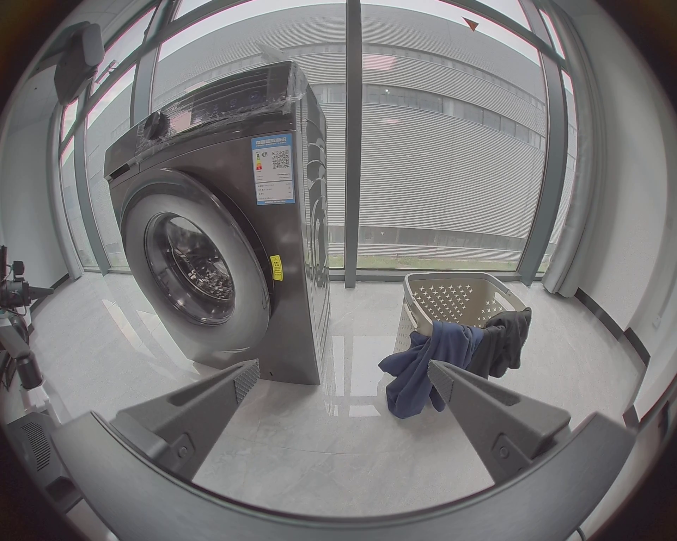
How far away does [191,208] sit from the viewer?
25.7cm

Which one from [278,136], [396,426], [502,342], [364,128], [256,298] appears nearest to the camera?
[278,136]

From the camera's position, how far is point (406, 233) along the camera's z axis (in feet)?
3.69

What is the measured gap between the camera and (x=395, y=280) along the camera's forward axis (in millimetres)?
1193

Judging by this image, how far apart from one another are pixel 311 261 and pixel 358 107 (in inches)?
31.01

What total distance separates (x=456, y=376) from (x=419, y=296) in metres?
0.59

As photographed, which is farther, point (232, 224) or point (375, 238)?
point (375, 238)

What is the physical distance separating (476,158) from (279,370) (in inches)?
58.92

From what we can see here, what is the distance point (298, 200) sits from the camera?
28.7cm

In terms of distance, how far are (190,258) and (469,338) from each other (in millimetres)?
761

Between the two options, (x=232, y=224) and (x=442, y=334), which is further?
(x=442, y=334)

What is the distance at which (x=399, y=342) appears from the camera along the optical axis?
2.066ft

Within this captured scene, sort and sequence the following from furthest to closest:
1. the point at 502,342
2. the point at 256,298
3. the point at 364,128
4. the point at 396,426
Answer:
the point at 364,128 → the point at 396,426 → the point at 502,342 → the point at 256,298

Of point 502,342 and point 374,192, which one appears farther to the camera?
point 374,192

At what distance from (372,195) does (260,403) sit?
3.707 ft

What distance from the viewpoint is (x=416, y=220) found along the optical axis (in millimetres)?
1080

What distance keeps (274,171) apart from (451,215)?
46.00 inches

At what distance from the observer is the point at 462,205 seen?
101.4cm

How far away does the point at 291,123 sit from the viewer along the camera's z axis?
22.5cm

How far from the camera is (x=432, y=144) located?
85.4 cm

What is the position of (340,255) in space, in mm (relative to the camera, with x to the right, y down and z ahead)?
(11, -95, 1181)

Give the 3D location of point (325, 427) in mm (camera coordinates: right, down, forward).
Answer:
(-41, 488, 459)

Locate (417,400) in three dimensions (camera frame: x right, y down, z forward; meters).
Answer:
(0.216, 0.358, 0.416)
